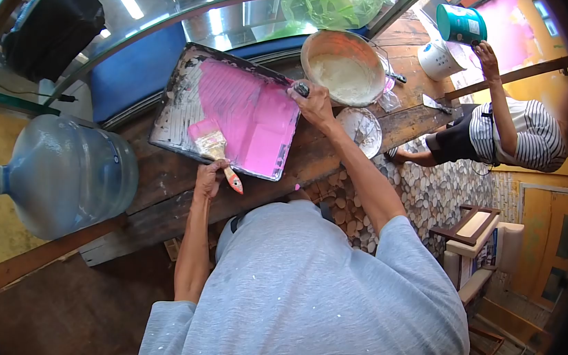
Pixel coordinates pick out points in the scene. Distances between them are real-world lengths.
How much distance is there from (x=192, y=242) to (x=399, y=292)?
1.242 ft

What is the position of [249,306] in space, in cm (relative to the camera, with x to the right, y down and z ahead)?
(-3.9, 15.5, 21.8)

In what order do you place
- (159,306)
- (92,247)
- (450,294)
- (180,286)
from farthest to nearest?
(92,247), (180,286), (159,306), (450,294)

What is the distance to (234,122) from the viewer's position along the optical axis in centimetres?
53.7

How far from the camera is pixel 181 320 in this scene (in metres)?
0.217

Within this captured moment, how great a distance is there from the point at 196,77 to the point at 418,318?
640 millimetres

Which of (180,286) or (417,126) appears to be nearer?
(180,286)

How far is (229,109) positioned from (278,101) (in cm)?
14.5

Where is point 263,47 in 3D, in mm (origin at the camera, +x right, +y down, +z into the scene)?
(-58, -409, 576)

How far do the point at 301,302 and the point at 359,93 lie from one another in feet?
1.869

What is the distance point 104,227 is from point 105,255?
0.271m

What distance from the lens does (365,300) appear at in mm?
208

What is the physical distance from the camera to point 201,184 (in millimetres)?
455

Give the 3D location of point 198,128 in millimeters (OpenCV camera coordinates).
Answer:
(-206, -120, 478)

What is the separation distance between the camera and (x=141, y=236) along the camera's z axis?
540mm

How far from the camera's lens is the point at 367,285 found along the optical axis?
0.265 meters

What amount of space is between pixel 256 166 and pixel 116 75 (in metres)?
0.553

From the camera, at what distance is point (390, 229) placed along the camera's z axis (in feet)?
1.037

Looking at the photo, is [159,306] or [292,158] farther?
[292,158]

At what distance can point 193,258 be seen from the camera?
369mm

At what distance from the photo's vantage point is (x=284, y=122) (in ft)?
1.906

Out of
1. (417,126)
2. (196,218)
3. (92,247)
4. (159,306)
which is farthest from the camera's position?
(417,126)

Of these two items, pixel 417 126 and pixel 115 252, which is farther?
pixel 417 126
